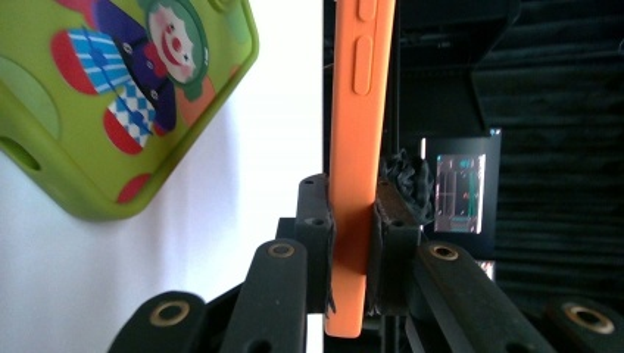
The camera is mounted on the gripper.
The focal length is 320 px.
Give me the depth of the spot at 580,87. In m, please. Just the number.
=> 1.35
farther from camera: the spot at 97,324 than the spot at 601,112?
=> No
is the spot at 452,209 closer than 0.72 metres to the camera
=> No
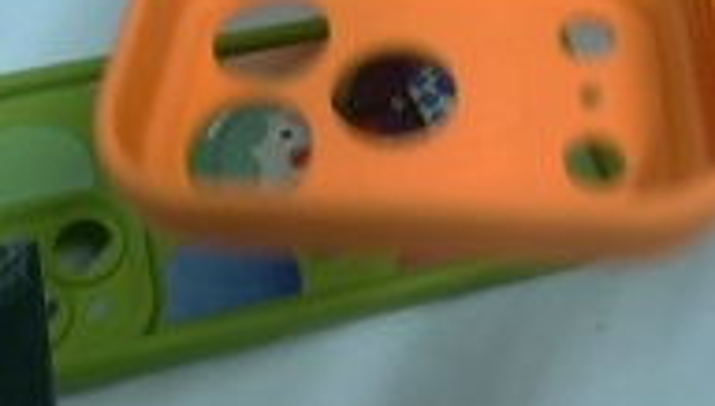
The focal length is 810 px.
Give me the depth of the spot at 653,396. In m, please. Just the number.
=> 0.18
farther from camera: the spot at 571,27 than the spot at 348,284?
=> No
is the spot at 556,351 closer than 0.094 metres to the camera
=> No
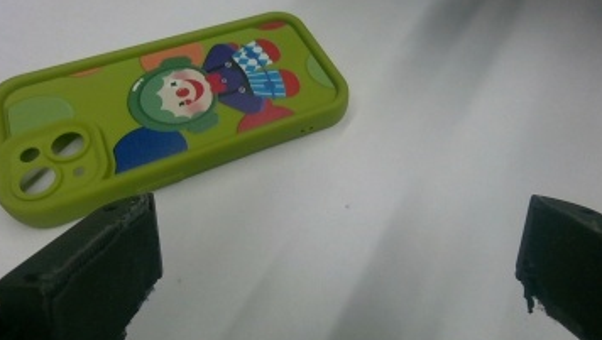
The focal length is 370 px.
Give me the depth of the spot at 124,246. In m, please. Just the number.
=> 0.07
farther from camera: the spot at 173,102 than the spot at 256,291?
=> Yes
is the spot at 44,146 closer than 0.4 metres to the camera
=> Yes
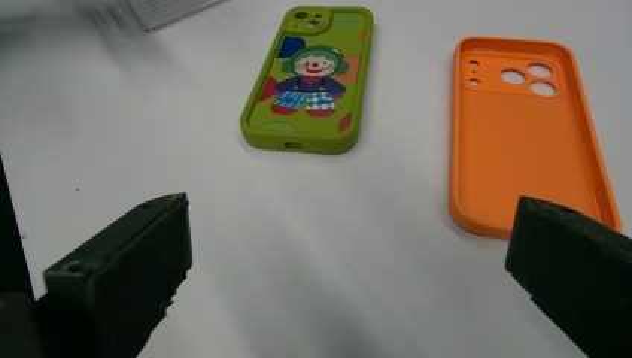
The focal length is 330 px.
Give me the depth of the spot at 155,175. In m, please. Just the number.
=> 0.20
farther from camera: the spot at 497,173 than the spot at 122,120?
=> No
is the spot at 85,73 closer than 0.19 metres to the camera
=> No
